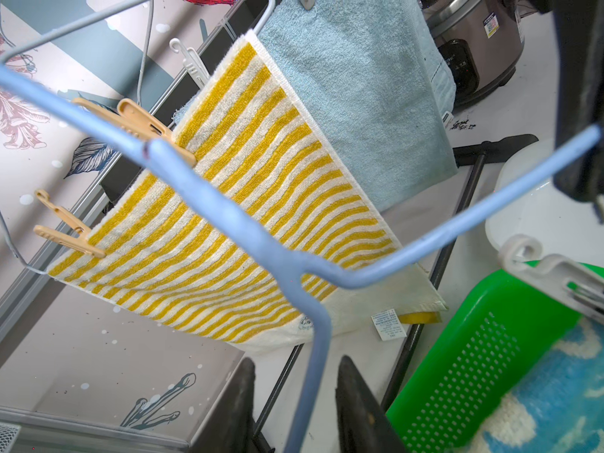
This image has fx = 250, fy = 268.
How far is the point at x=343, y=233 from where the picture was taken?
28.0cm
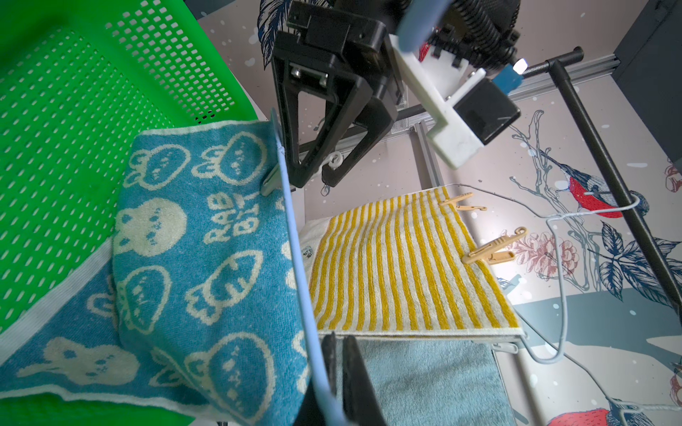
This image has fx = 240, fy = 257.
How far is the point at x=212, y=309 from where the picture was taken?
17.1cm
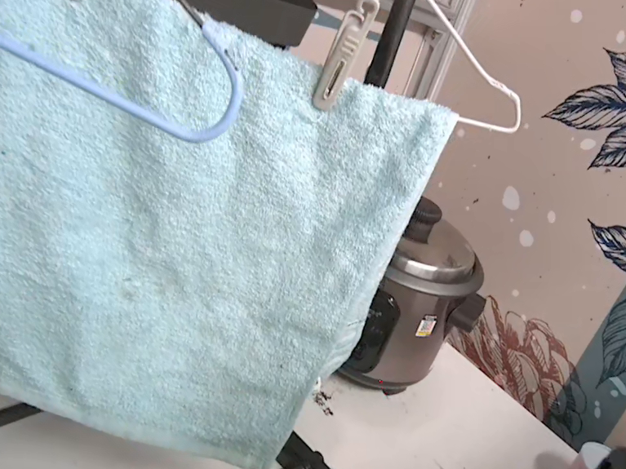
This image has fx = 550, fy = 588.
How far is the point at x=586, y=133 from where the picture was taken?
71.3cm
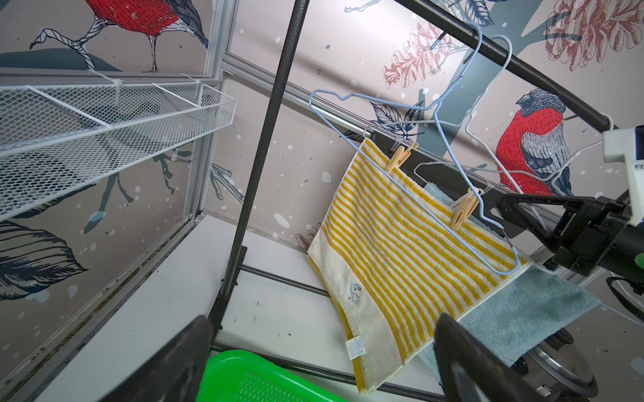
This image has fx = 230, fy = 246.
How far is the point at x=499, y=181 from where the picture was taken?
65.2cm
